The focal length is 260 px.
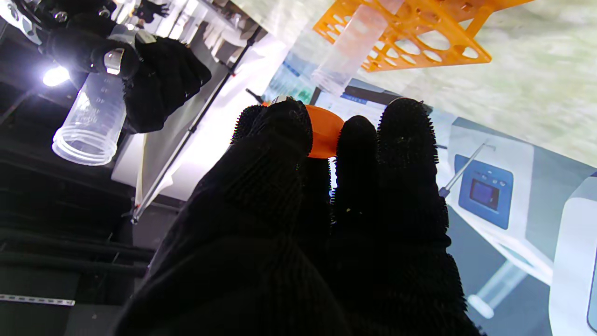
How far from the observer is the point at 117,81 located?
0.526 feet

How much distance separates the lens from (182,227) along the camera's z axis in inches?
2.59

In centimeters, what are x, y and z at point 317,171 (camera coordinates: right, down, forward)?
(1.2, 0.2, 14.1)

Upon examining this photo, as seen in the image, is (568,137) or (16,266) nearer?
(568,137)

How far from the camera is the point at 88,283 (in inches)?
97.44

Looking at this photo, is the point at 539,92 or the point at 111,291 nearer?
the point at 539,92

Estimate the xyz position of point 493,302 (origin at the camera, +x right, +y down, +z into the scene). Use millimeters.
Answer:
(328, 225, 418)

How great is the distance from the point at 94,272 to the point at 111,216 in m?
1.07

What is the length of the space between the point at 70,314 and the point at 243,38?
265.3 centimetres

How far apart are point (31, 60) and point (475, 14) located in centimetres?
482.1

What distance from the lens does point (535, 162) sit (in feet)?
1.44

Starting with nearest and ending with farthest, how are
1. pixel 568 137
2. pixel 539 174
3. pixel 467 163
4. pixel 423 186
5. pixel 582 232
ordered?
pixel 423 186, pixel 568 137, pixel 582 232, pixel 539 174, pixel 467 163

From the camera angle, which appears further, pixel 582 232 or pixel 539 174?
pixel 539 174

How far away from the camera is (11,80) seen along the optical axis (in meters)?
3.17

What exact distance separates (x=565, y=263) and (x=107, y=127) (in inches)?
23.43

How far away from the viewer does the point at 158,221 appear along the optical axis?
355.4cm

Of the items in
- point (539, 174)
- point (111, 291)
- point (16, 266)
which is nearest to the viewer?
point (539, 174)

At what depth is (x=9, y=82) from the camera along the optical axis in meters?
3.17

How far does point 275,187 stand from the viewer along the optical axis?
0.243 ft

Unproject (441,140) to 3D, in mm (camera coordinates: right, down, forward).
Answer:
(325, -59, 565)

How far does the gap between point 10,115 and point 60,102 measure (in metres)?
0.57

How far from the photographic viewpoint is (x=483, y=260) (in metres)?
0.45

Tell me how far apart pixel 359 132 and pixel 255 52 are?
4.713 ft
